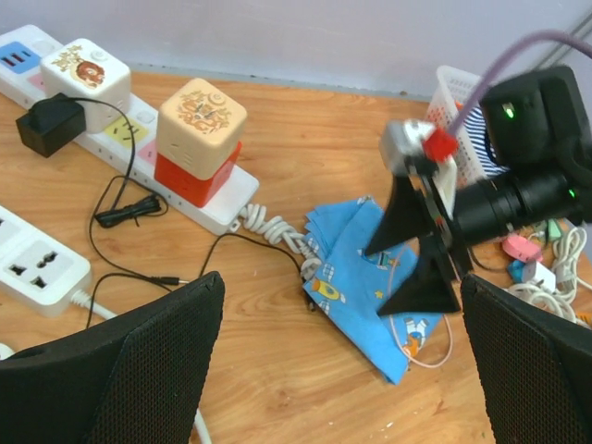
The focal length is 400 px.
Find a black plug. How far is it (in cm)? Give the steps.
Position in the image: (52, 124)
Edges: (23, 143), (79, 104)
Span in pixels = sqrt((79 - 23)^2 + (143 - 104)^2) = 68 px
True span ≈ 6.0 cm
Distance from the camera = focal length * true span / span in pixels = 400 * 6.0 / 68 = 35.3 cm
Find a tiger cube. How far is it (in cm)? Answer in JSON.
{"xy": [84, 73], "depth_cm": 36.3}
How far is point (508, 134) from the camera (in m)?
0.317
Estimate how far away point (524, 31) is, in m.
0.757
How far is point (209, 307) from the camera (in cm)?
13.3
